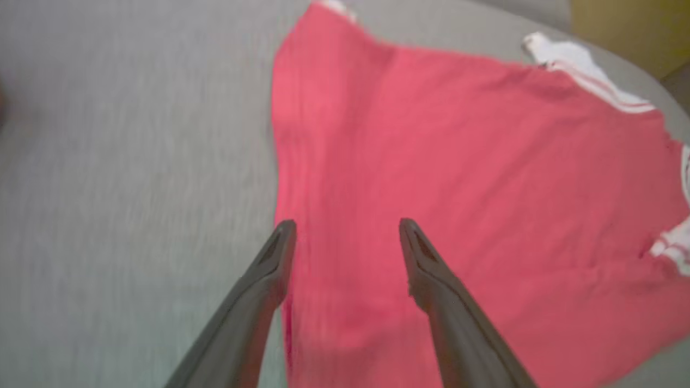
**Question:** which is nearer, the spot at pixel (289, 191) or the spot at pixel (158, 348)
**Answer:** The spot at pixel (158, 348)

**Question:** As seen in the photo, which lies farther from the camera: the spot at pixel (622, 79) or the spot at pixel (150, 367)?
**Answer:** The spot at pixel (622, 79)

**Question:** Checking: how far is the spot at pixel (582, 186) from my camera right now? Answer in cm.
**Answer:** Approximately 20.9 cm

**Question:** What is the depth value of the spot at pixel (598, 252)? Answer in cm.
**Answer:** Approximately 18.7 cm

**Question:** the depth at the spot at pixel (403, 82)? Answer in cm.
**Answer:** Approximately 20.4 cm

